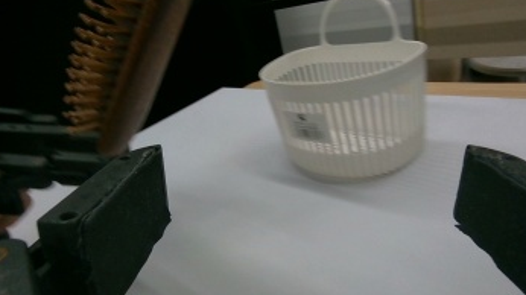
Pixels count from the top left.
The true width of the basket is 16.0 centimetres.
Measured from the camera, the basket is 26.1 centimetres away.
